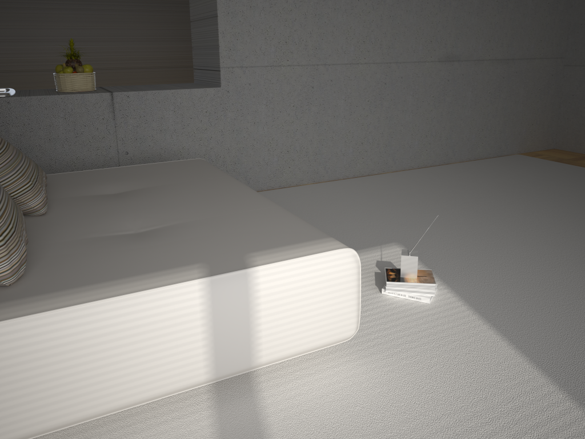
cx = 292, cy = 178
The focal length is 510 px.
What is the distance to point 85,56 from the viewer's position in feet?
25.3

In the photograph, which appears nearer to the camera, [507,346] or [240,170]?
[507,346]

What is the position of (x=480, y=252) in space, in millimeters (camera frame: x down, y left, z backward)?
(490, -1250, -3354)

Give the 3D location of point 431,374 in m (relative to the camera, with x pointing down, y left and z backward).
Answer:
(0.82, -0.58, -2.11)

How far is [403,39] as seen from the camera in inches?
209

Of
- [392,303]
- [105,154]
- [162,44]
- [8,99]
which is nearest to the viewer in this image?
[392,303]

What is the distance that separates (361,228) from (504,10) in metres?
3.65

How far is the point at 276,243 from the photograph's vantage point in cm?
216

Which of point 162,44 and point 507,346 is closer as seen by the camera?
point 507,346

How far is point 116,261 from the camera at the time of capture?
200 cm

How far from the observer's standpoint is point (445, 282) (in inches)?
116

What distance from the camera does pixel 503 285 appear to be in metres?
2.89

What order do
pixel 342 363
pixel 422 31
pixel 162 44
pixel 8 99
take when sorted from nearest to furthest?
pixel 342 363, pixel 8 99, pixel 422 31, pixel 162 44

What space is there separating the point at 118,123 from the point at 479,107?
4105 millimetres

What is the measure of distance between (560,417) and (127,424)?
62.6 inches

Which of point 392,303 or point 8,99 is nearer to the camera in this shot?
point 392,303

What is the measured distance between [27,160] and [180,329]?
1.62 meters

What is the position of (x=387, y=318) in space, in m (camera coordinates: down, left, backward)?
(0.70, -0.48, -2.55)

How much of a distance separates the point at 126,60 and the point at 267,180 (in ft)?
14.1

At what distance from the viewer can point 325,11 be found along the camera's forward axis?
4.84 meters

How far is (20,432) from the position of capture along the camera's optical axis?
163cm

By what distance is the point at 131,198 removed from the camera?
9.47 feet

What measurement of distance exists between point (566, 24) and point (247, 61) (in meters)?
4.36
